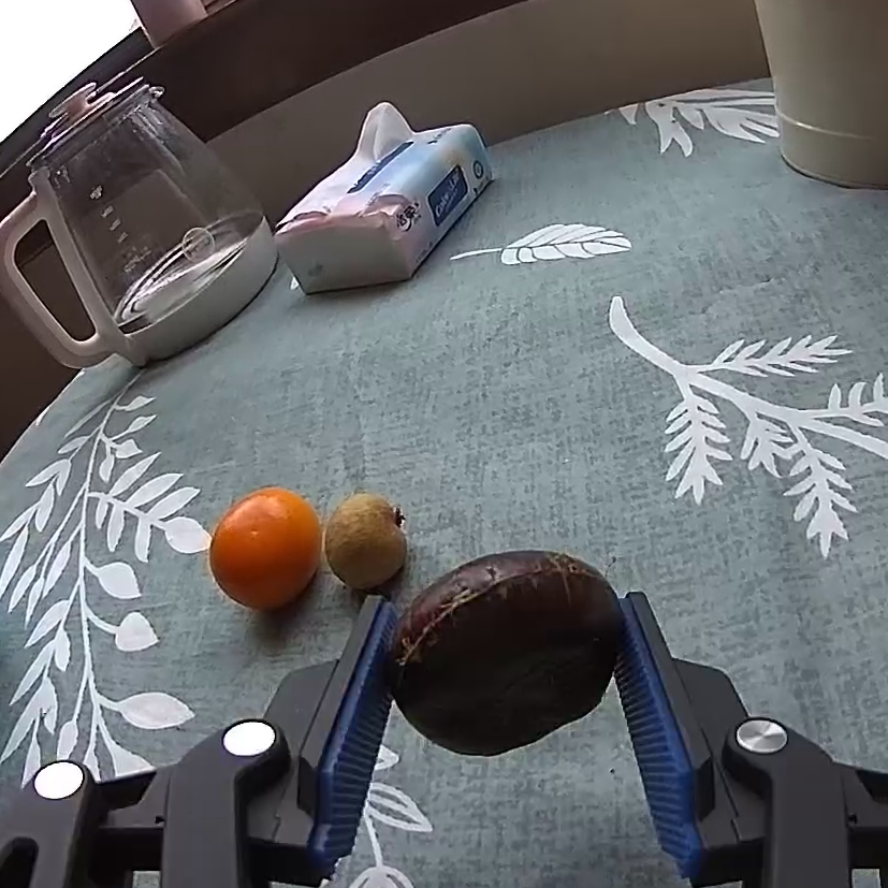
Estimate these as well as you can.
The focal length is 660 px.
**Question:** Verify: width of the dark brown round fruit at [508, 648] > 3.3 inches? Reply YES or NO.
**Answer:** NO.

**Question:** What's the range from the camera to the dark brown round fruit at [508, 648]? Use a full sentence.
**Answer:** From the lens, the dark brown round fruit at [508, 648] is about 3.9 inches away.

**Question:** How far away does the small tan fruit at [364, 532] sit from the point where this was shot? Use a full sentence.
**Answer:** Seen from the camera, the small tan fruit at [364, 532] lies at a depth of 7.7 inches.

